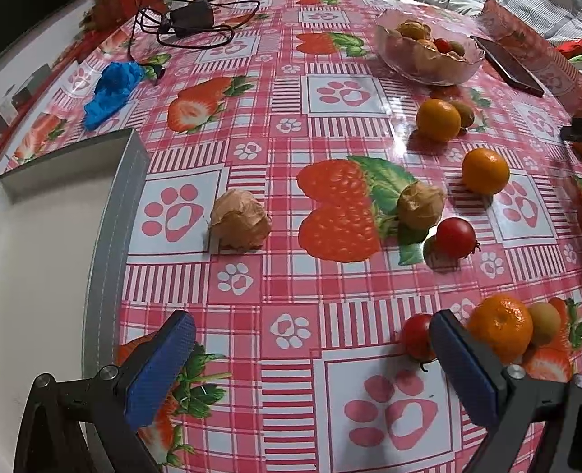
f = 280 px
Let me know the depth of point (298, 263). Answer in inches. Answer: I'd estimate 5.9 in.
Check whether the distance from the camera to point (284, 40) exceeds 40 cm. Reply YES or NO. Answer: NO.
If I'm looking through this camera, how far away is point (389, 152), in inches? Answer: It's roughly 7.2 in from the lens.
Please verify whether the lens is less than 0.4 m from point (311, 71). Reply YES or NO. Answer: YES.
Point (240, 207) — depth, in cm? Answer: Around 13.9 cm.
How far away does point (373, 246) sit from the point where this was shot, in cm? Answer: About 15.1 cm from the camera.
